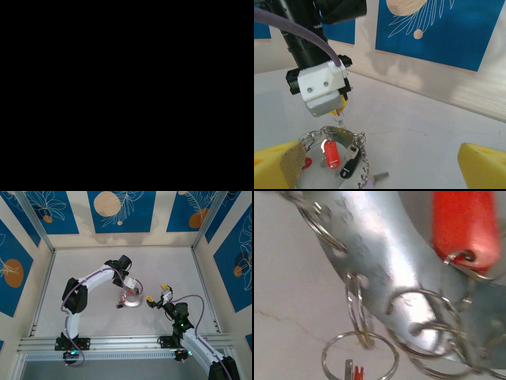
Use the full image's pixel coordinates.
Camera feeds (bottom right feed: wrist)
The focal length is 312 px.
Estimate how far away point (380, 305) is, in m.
0.10
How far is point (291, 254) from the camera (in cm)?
16.7
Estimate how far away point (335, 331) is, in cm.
17.5
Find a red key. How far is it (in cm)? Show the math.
Pixel: (464, 207)
Opposite edges: (432, 216), (496, 216)
Size in the image = 496 - 432 = 64 px
Physical size ~ 2.0 cm
Depth = focal length * physical size / size in the image = 312 * 2.0 / 64 = 9.8 cm
